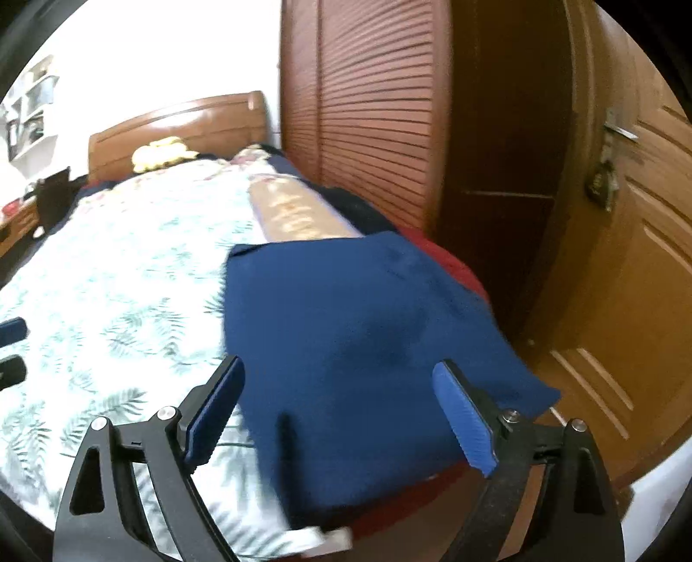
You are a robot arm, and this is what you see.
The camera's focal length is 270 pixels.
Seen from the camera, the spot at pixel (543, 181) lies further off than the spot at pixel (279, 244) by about nineteen centimetres.
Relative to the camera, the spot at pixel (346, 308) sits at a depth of twenty-one centimetres.
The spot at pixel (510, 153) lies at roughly forty-four centimetres from the camera.
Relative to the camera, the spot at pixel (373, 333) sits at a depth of nineteen centimetres.
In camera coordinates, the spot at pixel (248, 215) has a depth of fifty-eight centimetres.
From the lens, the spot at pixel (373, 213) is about fifty-two centimetres away.
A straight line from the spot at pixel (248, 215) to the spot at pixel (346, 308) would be forty-six centimetres long.
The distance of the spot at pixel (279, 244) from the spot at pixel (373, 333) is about twenty centimetres.
